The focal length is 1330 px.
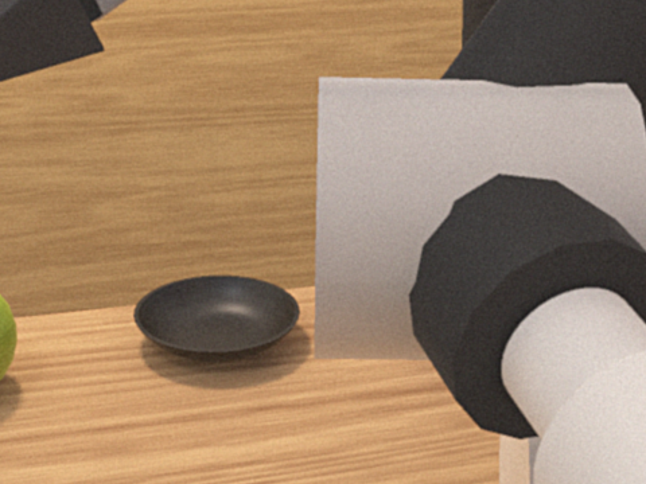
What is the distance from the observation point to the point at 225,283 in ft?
3.13

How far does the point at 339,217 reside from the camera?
39.9 cm

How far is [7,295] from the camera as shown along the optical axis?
1.28m

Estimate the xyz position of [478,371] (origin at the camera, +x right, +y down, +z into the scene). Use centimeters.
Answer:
(4.5, 3.8, 38.5)

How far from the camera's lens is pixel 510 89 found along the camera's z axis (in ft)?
1.41

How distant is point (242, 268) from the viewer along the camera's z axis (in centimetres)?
133.9

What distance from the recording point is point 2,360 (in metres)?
0.82

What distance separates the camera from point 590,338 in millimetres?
359

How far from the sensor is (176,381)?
86.8 cm

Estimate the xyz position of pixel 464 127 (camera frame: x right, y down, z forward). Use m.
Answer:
(0.044, -0.036, 0.410)

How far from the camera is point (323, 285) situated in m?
0.40
